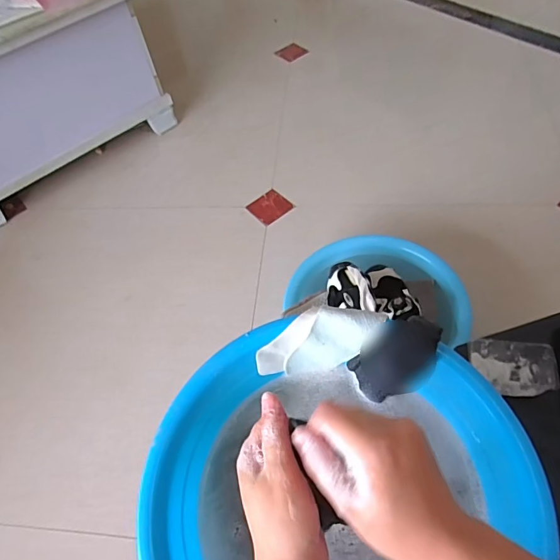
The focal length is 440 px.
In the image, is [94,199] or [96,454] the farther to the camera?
[94,199]

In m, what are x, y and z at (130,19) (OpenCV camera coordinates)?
(-0.384, -0.671, 1.140)

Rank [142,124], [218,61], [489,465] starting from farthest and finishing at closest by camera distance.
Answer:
1. [218,61]
2. [142,124]
3. [489,465]

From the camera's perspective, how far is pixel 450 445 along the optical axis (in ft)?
1.570

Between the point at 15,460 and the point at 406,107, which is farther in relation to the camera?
the point at 406,107

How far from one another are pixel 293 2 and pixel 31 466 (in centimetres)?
172.4

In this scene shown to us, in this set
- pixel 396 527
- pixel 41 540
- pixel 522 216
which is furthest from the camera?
pixel 522 216

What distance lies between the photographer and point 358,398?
1.709 feet

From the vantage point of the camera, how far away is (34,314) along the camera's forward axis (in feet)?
3.463

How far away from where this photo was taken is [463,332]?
0.804m

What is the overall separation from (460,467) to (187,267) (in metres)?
0.812

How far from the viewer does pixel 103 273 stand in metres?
1.126

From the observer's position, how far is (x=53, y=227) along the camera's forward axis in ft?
4.088

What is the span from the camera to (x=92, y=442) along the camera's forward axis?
2.865 ft

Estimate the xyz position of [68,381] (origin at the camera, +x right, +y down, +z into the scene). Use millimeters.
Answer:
(-450, 216, 944)

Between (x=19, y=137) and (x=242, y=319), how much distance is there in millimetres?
785

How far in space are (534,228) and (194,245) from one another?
82.6 centimetres

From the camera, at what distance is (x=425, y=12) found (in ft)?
5.198

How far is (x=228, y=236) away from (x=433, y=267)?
1.730ft

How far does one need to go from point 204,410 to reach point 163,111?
109.9 centimetres

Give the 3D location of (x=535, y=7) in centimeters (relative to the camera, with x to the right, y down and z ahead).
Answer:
(107.7, -114.6, 186.7)

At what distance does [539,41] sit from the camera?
1338 millimetres

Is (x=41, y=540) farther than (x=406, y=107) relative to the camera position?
No
